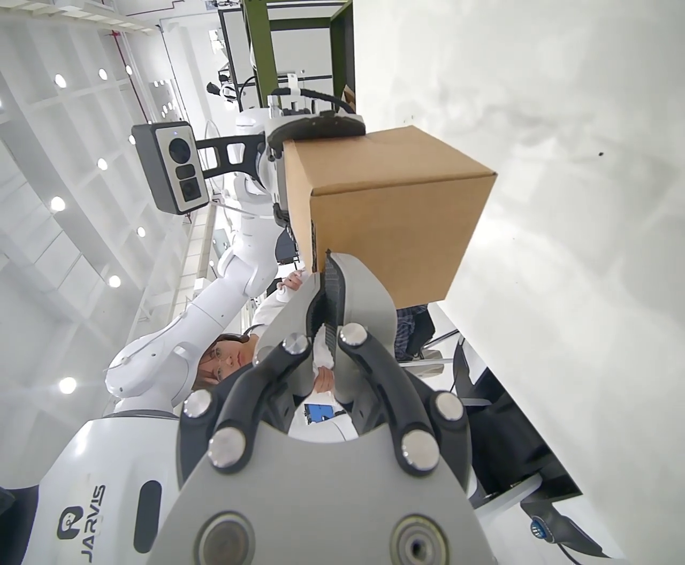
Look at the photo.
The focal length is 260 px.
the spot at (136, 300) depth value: 433.7 cm
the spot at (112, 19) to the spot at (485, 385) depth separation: 317.6 cm
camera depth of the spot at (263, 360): 8.2 cm
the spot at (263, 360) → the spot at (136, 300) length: 550.4 cm
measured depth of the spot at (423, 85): 30.7 cm
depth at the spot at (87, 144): 388.7 cm
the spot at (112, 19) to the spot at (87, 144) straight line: 235.7 cm
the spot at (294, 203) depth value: 14.4 cm
